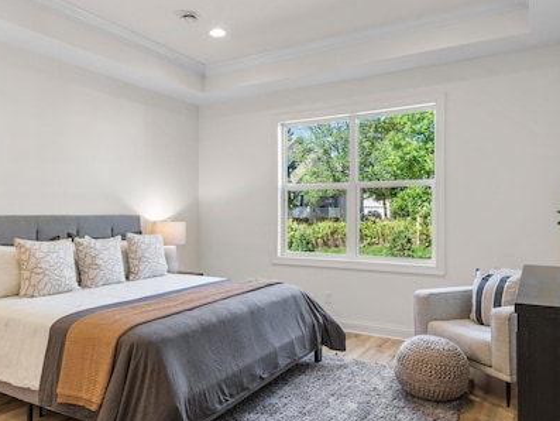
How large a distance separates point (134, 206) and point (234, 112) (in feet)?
5.17

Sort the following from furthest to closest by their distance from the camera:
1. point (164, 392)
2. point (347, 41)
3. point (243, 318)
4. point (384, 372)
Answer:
point (347, 41) → point (384, 372) → point (243, 318) → point (164, 392)

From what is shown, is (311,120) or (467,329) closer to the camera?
(467,329)

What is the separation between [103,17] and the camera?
3.84 metres

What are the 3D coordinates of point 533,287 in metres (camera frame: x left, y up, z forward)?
(-0.99, -0.30, 1.89)

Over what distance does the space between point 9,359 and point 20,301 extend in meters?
0.42

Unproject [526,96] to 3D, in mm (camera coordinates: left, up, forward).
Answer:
(-1979, 909, 3948)

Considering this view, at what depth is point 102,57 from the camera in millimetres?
3995

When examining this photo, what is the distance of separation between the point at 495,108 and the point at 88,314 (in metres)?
3.53

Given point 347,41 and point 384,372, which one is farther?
point 347,41

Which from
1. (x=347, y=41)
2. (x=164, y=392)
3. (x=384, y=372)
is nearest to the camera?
(x=164, y=392)

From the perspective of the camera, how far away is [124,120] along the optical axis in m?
4.67

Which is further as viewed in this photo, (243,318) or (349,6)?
(349,6)

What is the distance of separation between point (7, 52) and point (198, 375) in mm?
3007

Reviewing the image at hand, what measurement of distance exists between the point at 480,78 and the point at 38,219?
387cm

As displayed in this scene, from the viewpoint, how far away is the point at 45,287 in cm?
309

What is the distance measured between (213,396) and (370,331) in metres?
2.54

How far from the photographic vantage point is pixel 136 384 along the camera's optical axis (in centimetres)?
207

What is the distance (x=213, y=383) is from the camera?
7.77ft

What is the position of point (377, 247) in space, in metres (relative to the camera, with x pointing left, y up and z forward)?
(-0.95, -0.37, 4.68)

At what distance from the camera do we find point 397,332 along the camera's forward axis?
444cm

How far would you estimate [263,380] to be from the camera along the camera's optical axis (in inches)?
111

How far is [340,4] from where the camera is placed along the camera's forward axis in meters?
3.68
